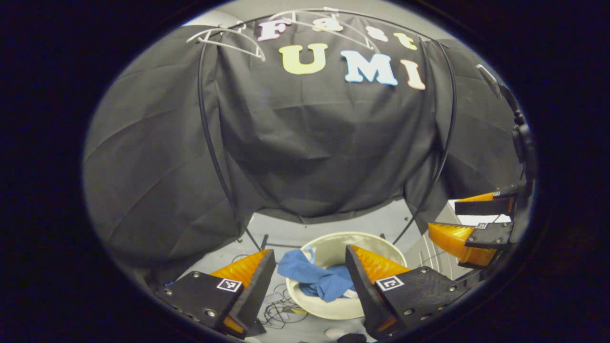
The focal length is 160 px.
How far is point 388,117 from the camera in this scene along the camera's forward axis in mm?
744

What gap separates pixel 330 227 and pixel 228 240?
2.539 feet

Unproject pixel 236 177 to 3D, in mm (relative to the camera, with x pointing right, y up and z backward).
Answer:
(-476, -32, -984)

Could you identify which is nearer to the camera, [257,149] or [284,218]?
[257,149]

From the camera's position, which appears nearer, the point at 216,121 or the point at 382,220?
the point at 216,121

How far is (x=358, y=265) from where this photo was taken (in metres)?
0.107

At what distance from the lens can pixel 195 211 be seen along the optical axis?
0.761 meters

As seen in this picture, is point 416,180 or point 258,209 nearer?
point 416,180

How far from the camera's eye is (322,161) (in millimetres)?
904

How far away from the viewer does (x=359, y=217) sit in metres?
1.040

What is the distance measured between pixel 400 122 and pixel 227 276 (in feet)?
3.385

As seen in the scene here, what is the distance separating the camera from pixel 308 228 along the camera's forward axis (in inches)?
39.48

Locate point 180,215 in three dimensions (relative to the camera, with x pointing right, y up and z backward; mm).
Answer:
(-764, -293, -665)

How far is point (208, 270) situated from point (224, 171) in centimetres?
85.8

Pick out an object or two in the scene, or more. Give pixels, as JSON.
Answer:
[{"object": "round cream hamper", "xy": [334, 309]}, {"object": "blue garment", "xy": [317, 278]}]

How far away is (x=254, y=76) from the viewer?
28.99 inches

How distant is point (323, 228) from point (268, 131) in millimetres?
813

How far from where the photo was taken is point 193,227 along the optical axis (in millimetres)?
738
